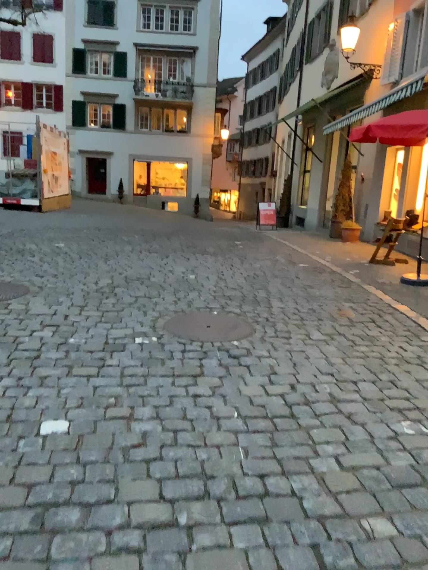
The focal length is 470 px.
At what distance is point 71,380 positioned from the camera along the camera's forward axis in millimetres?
2908

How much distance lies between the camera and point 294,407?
2.78 metres

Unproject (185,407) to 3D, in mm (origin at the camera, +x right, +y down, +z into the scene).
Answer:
(-160, 736, 2703)

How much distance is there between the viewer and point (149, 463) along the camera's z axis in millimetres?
2172

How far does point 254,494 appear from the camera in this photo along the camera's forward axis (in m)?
2.01

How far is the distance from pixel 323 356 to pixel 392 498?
5.19 feet

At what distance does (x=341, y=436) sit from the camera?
97.9 inches

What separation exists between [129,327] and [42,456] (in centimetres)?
179

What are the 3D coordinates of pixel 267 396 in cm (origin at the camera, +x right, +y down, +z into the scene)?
(33, 72, 290)

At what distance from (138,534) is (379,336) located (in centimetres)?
295

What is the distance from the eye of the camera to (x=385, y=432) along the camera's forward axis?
2.53 m

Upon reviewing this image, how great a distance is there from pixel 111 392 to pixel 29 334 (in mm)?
1115

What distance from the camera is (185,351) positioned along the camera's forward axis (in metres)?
3.49

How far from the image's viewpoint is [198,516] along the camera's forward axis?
1.86 meters

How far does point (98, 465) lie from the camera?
2.12 meters

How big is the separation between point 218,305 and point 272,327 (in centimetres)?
72

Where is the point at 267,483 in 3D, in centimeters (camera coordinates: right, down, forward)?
(24, 90, 209)

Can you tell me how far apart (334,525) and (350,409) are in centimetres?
99
